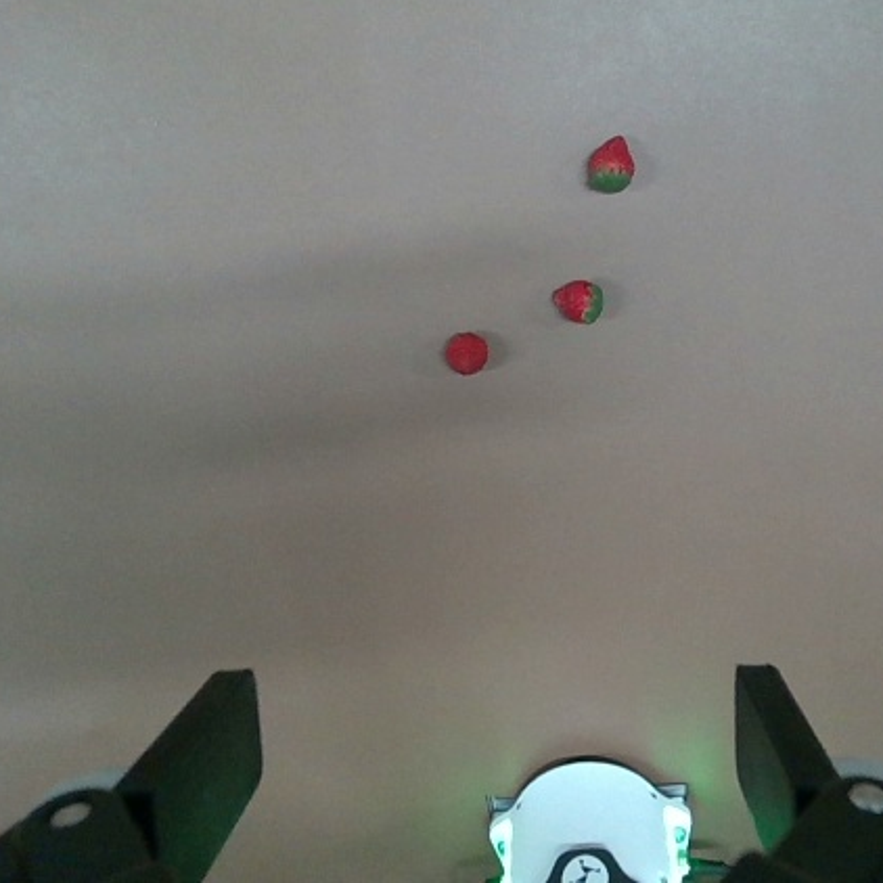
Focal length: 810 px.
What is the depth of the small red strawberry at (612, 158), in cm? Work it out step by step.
Real size ≈ 3.7 cm
Edges: (612, 139), (612, 193)
Size in the image = 193 − 139 = 54 px
Distance from the camera = focal length × real size / size in the image = 810 × 3.7 / 54 = 55.5 cm
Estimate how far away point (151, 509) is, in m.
0.677
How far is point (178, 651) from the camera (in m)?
0.720
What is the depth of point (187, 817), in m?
0.120
